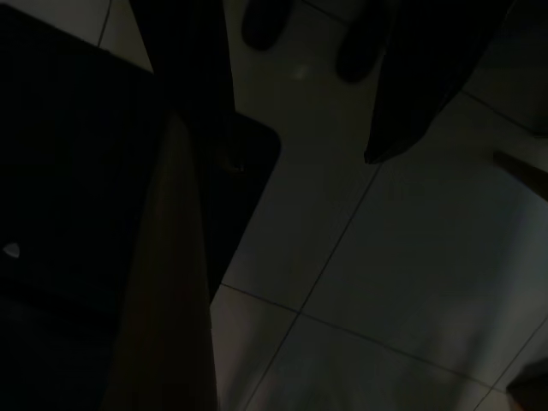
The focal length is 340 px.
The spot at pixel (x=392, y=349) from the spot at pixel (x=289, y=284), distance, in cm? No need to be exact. 33
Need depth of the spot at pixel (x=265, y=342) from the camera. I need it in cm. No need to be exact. 83
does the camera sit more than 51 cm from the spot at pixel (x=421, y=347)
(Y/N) Y
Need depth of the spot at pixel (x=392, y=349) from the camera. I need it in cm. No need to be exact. 85
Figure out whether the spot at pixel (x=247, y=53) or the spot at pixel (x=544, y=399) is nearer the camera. spot at pixel (x=247, y=53)
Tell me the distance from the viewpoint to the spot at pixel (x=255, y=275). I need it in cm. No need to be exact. 77
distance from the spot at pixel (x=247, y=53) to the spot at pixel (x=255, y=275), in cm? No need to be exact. 46
